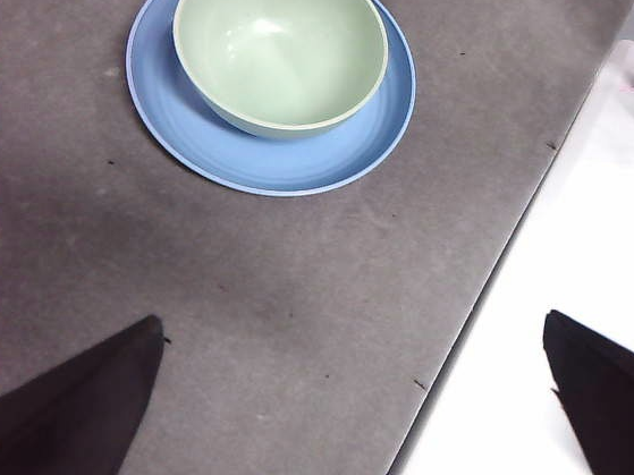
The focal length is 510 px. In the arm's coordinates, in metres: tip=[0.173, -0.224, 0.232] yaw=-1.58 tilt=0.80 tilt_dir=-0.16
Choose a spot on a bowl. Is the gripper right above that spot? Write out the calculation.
Bowl: at (280, 39)
Where the gripper would land: (303, 396)
Error right in the picture ≈ -0.028 m
Error up in the picture ≈ 0.252 m
Picture right, in the arm's axes = (cos(yaw), sin(yaw)) = (cos(-1.58), sin(-1.58)) = (-0.009, -1.000)
Picture up, in the arm's axes = (-sin(yaw), cos(yaw)) = (1.000, -0.009)
Move = error right * picture right + error up * picture up = -0.028 * (-0.009, -1.000) + 0.252 * (1.000, -0.009) = (0.252, 0.026) m
Goal = tip + move = (0.173, -0.224) + (0.252, 0.026) = (0.425, -0.198) m
Length of the move = sqrt(0.252^2 + 0.026^2) = 0.253 m
Lined up (within 0.02 m)? 0.253 >= 0.02, so no
